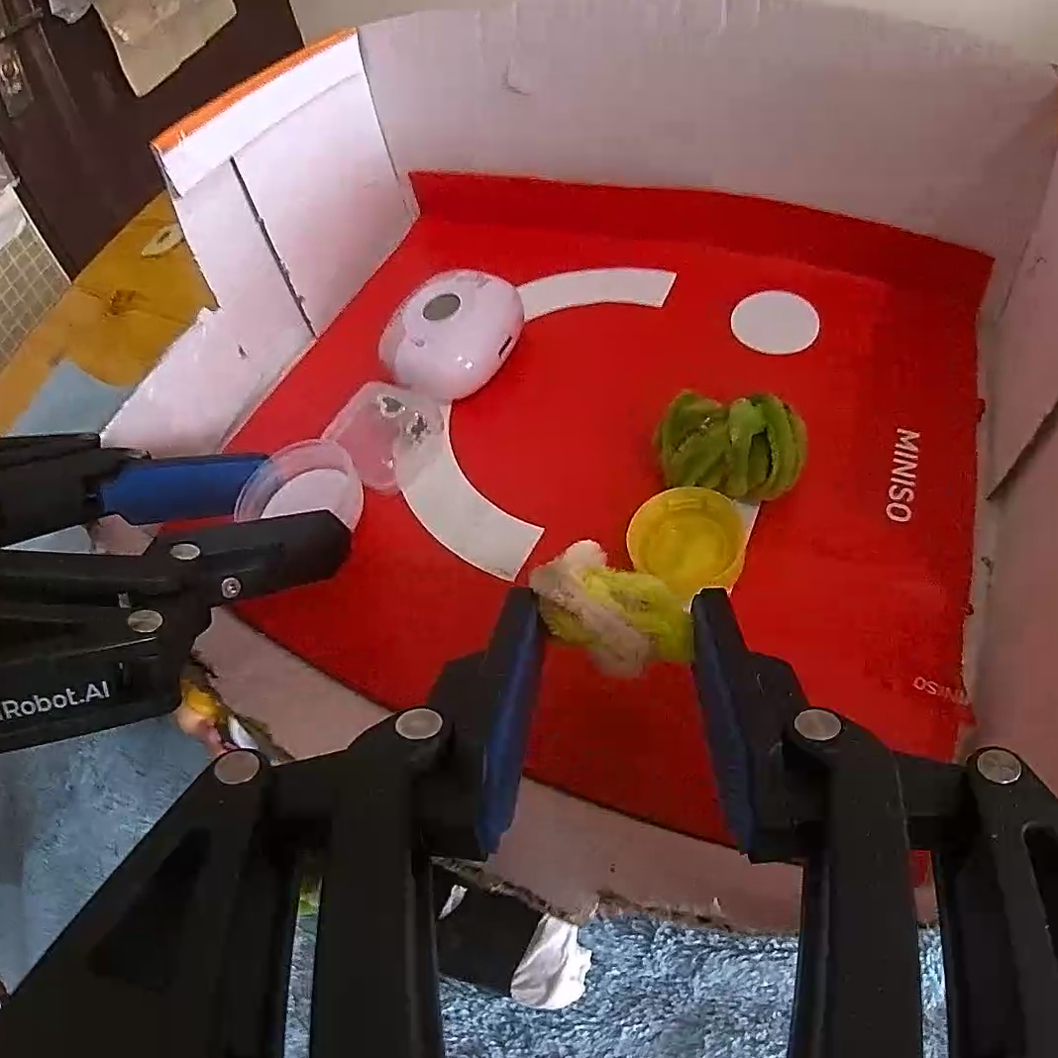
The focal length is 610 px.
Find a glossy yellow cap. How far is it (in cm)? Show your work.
Position in the image: (685, 538)
Opposite edges: (640, 506), (739, 572)
Size in the image = sqrt((739 - 640)**2 + (572 - 506)**2) = 119 px
Real size ~ 3.1 cm
Distance from the camera = focal length * real size / size in the image = 610 * 3.1 / 119 = 15.9 cm
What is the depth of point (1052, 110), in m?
0.131
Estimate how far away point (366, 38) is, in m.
0.203
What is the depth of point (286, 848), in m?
0.061
